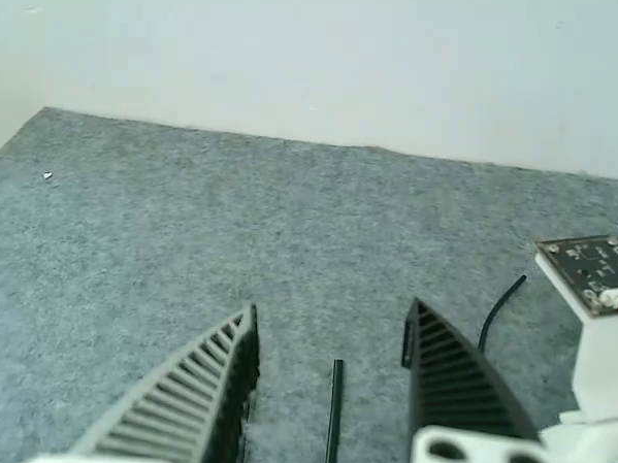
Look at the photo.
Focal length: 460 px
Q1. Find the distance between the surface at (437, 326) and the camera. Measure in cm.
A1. 11.2

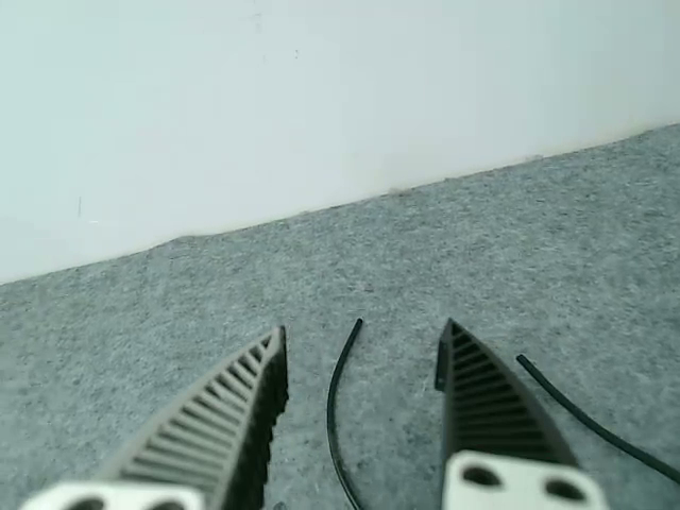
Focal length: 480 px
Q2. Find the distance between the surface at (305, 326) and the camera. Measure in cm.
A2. 31.5

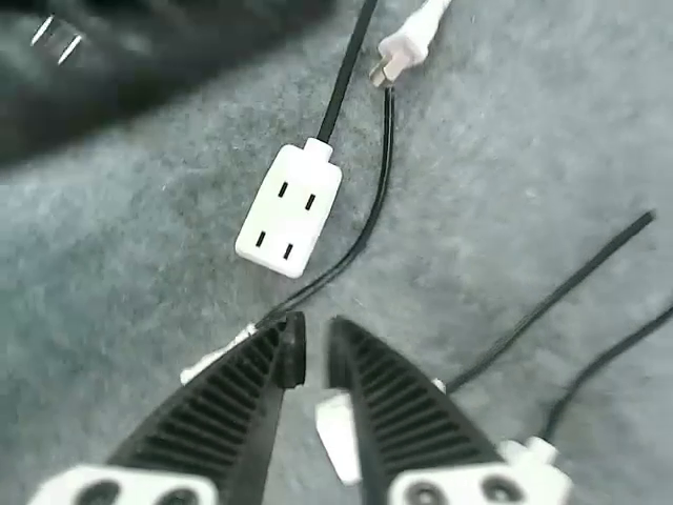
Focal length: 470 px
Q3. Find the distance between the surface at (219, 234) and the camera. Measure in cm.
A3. 20.9

